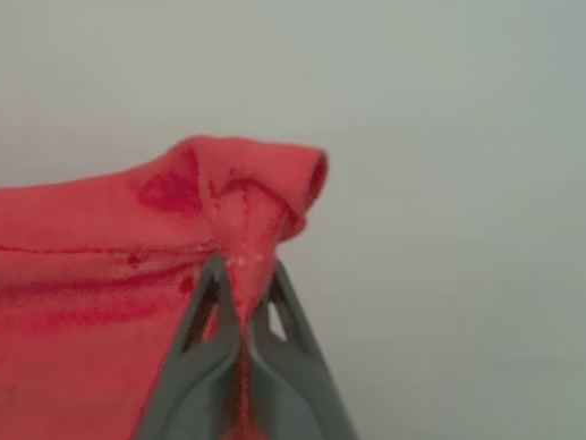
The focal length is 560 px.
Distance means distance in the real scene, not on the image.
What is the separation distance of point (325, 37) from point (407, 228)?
98 mm

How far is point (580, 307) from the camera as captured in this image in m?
0.295

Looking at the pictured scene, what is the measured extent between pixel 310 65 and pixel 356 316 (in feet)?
0.455

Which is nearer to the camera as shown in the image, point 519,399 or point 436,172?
point 436,172

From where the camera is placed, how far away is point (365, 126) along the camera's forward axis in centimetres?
23.8

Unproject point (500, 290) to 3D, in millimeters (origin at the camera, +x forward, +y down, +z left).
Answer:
(288, 36, -103)

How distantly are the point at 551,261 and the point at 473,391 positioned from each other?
99 mm

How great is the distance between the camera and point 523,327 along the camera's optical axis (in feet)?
0.993

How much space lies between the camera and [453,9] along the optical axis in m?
0.212

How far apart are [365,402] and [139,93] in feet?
0.735

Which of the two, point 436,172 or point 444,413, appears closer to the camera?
point 436,172

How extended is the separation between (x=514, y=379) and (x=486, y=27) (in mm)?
203

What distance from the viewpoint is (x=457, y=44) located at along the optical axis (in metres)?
0.219

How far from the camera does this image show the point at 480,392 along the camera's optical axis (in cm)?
33.3

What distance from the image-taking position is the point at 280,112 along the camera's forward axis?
0.233m

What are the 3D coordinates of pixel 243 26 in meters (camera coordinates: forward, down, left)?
(0.214, -0.074, 0.019)

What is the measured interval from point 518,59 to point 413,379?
7.33 inches

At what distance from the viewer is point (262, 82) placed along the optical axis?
226 mm

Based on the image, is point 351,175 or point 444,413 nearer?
point 351,175

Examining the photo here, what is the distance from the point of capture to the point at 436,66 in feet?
0.734

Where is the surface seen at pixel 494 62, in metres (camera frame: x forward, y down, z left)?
(0.224, -0.061, -0.077)
